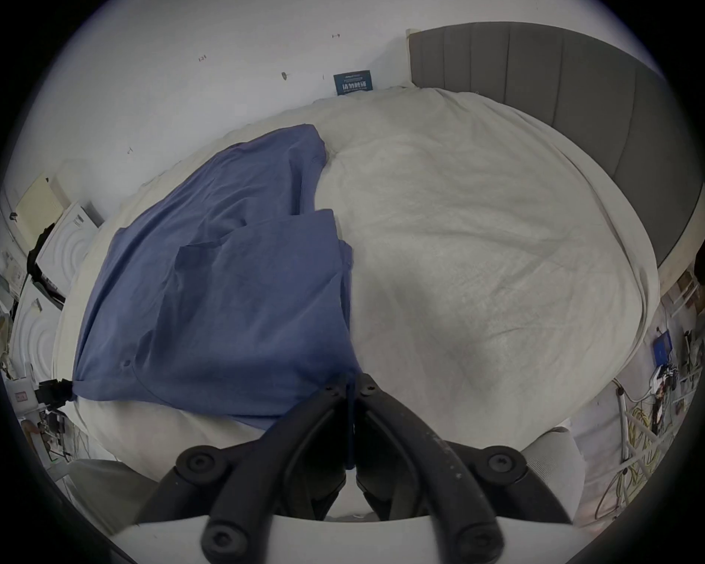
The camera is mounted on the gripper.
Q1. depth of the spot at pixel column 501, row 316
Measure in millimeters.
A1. approximately 121mm

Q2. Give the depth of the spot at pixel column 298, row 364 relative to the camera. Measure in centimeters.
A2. approximately 11.9cm

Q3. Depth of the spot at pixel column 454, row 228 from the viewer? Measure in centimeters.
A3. approximately 16.3cm

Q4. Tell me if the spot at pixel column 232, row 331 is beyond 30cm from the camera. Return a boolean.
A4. false

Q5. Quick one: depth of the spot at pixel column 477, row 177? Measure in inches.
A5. approximately 7.7in

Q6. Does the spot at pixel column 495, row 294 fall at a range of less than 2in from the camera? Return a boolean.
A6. false

